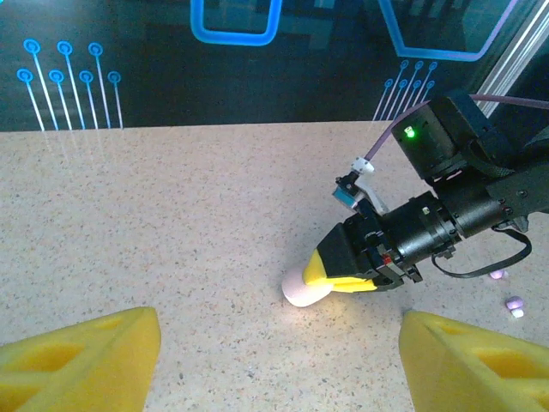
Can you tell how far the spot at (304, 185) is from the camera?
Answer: Approximately 52.6 centimeters.
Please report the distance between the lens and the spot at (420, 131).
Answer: Roughly 30.5 centimeters from the viewpoint.
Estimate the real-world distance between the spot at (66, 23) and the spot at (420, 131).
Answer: 45.2 centimeters
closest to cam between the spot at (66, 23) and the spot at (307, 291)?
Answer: It's the spot at (307, 291).
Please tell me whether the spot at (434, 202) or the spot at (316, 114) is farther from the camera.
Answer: The spot at (316, 114) is the farther one.
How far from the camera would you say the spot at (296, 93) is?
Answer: 61.5 centimeters from the camera.
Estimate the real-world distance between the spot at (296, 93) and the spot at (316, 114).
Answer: Best guess: 7.0 centimeters.
